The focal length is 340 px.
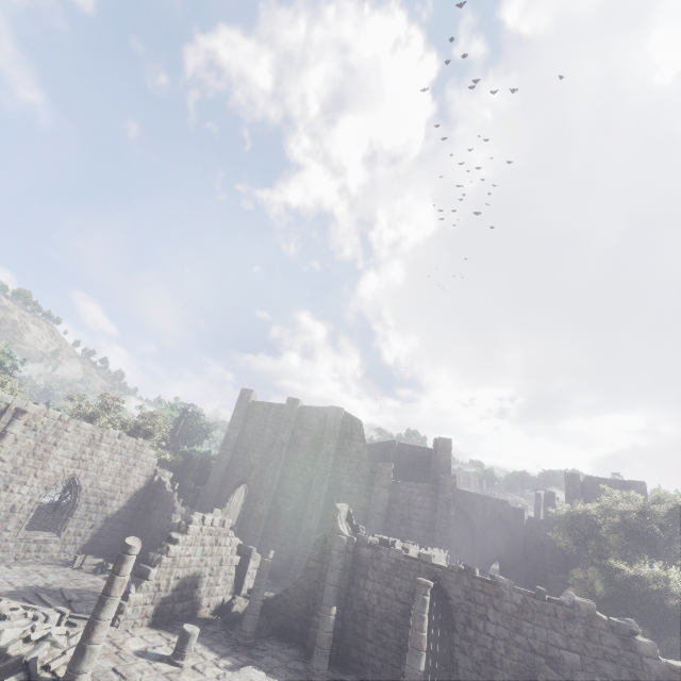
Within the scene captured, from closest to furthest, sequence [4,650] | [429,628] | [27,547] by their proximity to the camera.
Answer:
[4,650]
[429,628]
[27,547]

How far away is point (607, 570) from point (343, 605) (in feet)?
47.7

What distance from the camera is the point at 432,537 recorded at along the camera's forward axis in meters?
25.4

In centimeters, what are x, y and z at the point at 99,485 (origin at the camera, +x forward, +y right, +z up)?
(2048, -1450, -874)

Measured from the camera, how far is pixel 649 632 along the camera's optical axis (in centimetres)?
1552

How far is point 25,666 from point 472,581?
14.5 meters

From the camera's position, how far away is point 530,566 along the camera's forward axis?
31547mm

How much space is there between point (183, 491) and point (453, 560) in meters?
26.0

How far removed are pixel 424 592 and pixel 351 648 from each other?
5173mm

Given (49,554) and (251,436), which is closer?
(49,554)

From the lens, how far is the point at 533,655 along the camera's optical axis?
1206cm

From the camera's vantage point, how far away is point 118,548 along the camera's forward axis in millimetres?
20453

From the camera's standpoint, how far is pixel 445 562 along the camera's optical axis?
23.8m

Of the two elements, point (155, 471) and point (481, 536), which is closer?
point (155, 471)

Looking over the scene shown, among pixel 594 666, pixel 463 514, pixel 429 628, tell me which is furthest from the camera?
pixel 463 514

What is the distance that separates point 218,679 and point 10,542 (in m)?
13.9

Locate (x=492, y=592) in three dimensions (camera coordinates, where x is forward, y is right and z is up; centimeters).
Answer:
(1341, 597, -991)

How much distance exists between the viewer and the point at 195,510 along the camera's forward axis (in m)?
27.8

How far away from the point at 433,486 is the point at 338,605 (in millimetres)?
14222

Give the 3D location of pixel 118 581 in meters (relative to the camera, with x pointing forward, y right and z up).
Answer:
(9.59, -6.25, -6.79)

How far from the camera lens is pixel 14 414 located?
1681 centimetres

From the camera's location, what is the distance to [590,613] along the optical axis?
39.3 feet

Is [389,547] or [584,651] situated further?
[389,547]
